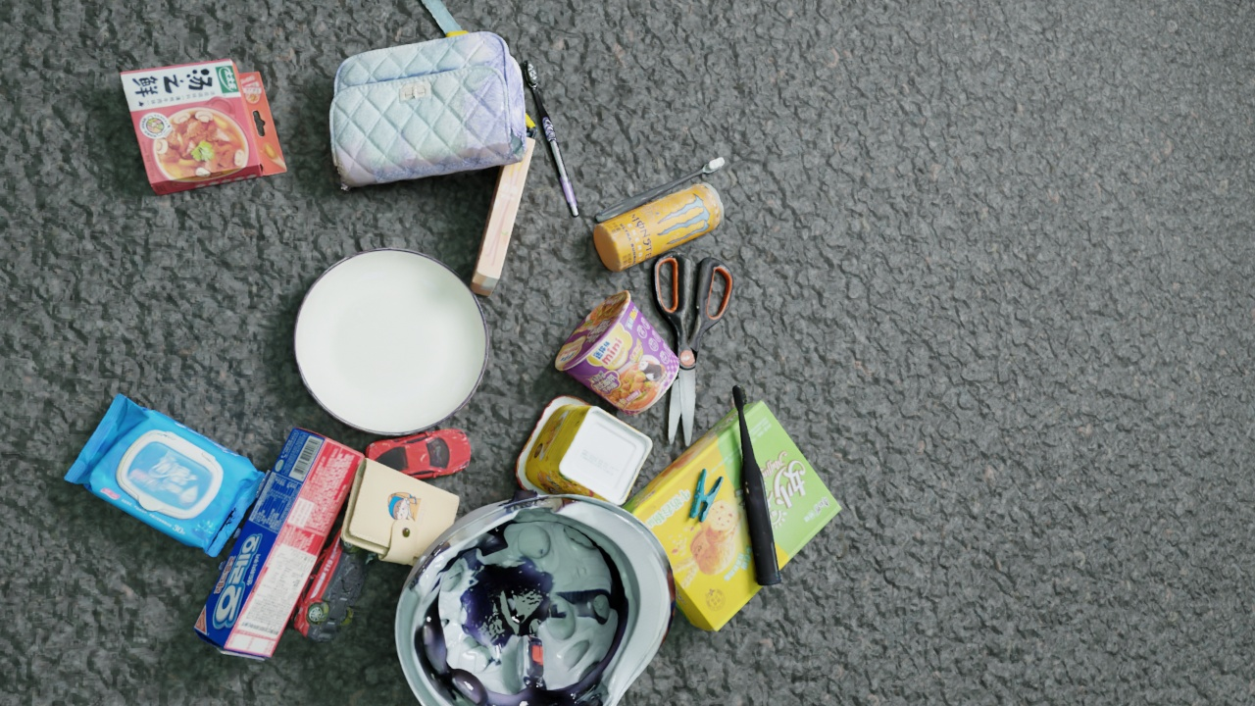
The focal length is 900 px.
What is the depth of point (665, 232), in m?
0.996
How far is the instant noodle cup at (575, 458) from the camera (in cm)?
92.8
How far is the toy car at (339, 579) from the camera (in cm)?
86.8
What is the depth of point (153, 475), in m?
0.808
